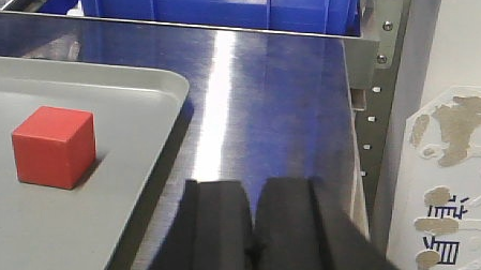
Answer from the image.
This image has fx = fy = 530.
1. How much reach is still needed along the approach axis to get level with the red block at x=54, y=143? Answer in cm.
Roughly 17.8cm
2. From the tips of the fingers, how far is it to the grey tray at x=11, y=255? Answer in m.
Roughly 0.238m
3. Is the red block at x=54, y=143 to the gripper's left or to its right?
Left
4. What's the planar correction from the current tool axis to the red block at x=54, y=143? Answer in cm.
Left by 11.5cm and down by 8.1cm
